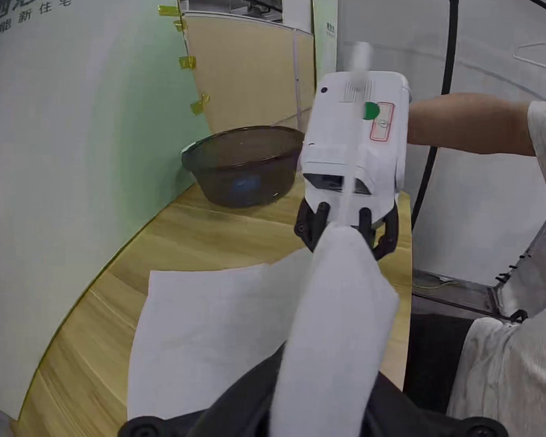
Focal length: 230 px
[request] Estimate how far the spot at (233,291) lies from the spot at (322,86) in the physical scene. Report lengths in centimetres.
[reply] approx. 36.8 cm
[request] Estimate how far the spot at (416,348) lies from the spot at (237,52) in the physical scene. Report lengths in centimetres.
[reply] approx. 130.7 cm
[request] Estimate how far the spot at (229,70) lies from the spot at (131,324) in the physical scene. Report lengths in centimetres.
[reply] approx. 103.4 cm
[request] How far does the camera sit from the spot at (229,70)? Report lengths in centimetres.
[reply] approx. 92.0 cm
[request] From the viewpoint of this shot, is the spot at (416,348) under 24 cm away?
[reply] no
